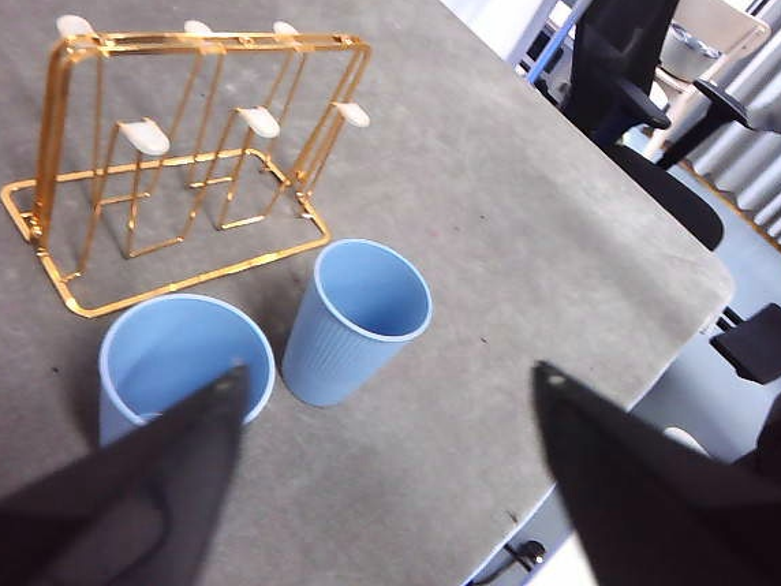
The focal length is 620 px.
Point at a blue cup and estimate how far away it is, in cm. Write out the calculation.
Position in the image: (367, 305)
Edges: (332, 403), (388, 247)
Size in the image = sqrt((388 - 332)^2 + (403 - 247)^2) = 166 px
True size ≈ 11.7 cm
Depth = focal length * true size / size in the image = 620 * 11.7 / 166 = 43.7 cm
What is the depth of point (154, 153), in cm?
34.7
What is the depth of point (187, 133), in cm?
58.7
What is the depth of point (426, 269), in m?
0.603
